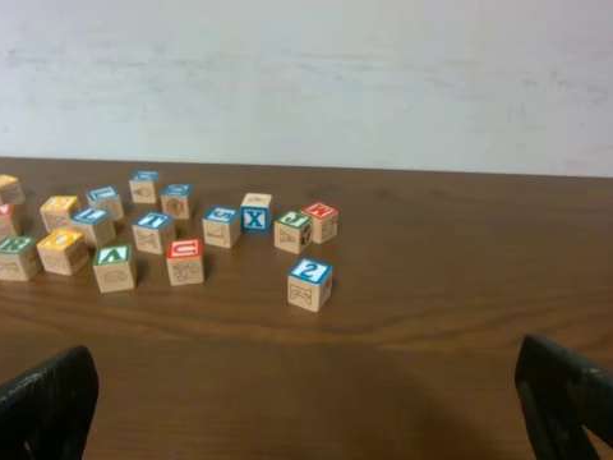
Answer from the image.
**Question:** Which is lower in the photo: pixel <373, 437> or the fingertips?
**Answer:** Pixel <373, 437> is lower in the photo.

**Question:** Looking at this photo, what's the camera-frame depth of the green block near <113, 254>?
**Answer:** The green block near <113, 254> appears at a camera distance of 36.6 centimetres.

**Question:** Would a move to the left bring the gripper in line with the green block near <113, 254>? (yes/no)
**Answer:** yes

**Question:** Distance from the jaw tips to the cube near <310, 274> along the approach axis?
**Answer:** For the fingertips to be even with the cube near <310, 274>, the arm must advance 22.8 centimetres.

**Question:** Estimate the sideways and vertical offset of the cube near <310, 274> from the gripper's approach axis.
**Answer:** The sideways and vertical offset from the gripper's axis to the cube near <310, 274> is 1.0 centimetres to the right and 10.8 centimetres down.

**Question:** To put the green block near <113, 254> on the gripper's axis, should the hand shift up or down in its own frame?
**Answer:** To aim directly at the green block near <113, 254>, the end effector must shift, in its own frame, down.

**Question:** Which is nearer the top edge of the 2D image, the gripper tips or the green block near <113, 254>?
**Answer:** The green block near <113, 254> is nearer the top of the 2D image than the gripper tips.

